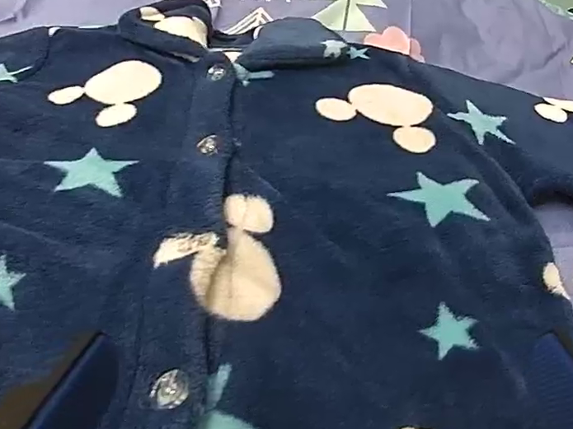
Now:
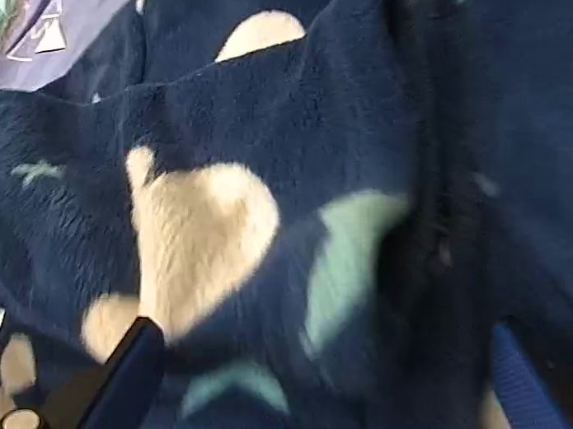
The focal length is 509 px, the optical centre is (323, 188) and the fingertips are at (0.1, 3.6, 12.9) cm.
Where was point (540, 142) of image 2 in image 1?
[265, 138]
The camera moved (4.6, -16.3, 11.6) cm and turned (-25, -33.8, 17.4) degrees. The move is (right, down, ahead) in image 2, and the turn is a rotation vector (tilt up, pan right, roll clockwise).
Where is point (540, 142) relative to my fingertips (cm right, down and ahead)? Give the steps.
Match in image 1: (265, 138)
Lens distortion: significant, but it mostly cancels in the depth
Without the rotation = (265, 138) rotated by (25, 33.8, -17.4) degrees = (543, -167)
Parallax in y = -167 - 142 = -309 px
Pixels from centre = -167 - 188 = -355 px
Depth = (focal length × move down - pixels from centre × move ahead) / parallax = (509 × (-16.3) - (-355) × 11.6) / (-309) = (-8296.7 - (-4118)) / (-309) = -4178.7 / (-309) = 13.5 cm
Right of the camera ≈ 6.2 cm
Down from the camera ≈ -1.3 cm
From the fingertips = (right, down, depth) - fingertips = (6.2, -1.3, 13.5) - (0.1, 3.6, 12.9) = (6.1, -4.9, 0.6) cm
Is that point where the fingertips would close? no
